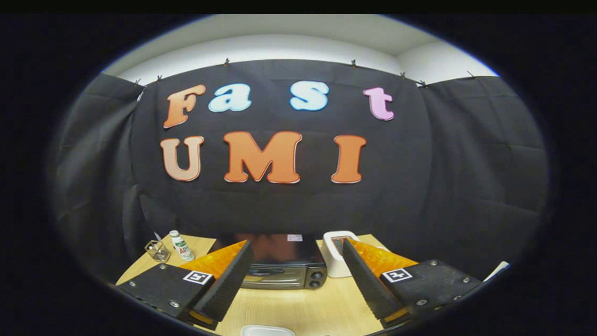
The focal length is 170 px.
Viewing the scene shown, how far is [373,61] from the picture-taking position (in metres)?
1.02

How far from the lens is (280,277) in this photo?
1.474ft

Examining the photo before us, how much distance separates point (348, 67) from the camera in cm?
88.6

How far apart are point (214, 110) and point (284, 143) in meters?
0.46

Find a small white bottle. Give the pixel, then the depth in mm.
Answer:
(181,245), 536 mm

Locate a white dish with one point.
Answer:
(267, 332)

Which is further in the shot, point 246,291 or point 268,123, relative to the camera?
point 268,123

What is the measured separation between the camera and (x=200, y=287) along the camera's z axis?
0.06 m

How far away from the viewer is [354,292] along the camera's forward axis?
0.44 m

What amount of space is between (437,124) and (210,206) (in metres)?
1.57

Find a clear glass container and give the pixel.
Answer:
[157,250]

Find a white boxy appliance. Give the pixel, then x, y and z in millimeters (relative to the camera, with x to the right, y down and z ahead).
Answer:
(337, 253), at (138, 340, 529)

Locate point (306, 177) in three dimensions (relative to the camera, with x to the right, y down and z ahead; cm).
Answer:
(4.4, 5.6, 88.9)

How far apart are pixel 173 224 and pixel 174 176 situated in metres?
0.38

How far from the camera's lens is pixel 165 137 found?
82.6 cm

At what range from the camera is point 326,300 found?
40.9 cm

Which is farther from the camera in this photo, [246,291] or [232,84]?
[232,84]

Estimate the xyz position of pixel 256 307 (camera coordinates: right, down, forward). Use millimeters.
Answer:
(-138, 506, 364)

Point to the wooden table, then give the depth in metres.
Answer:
(299, 308), 0.370 metres

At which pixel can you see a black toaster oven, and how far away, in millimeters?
(282, 263), 440 millimeters

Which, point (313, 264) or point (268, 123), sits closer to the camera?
point (313, 264)

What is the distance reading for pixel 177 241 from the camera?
0.53 m

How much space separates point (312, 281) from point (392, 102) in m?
1.17
